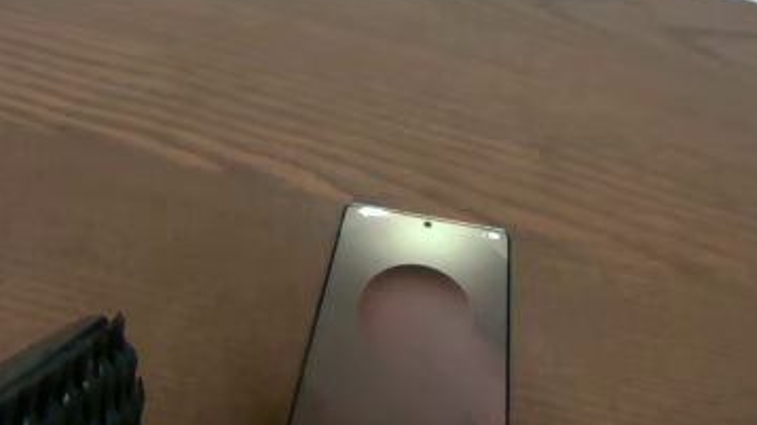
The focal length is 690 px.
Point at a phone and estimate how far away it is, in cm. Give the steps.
Position in the image: (398, 417)
Edges: (307, 349), (508, 349)
Size in pixels = 508 - 307 = 201 px
True size ~ 7.8 cm
Depth = focal length * true size / size in pixels = 690 * 7.8 / 201 = 26.8 cm
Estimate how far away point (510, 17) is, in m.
0.495
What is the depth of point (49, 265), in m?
0.261
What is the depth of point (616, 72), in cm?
47.2
